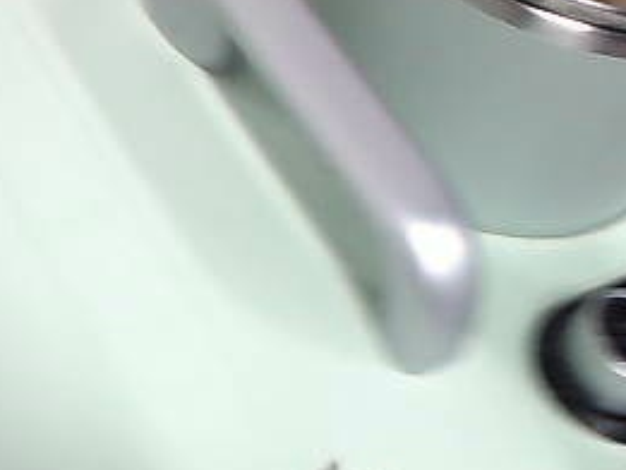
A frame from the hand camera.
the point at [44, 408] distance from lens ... 24 cm
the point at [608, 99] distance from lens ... 31 cm
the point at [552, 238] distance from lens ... 36 cm
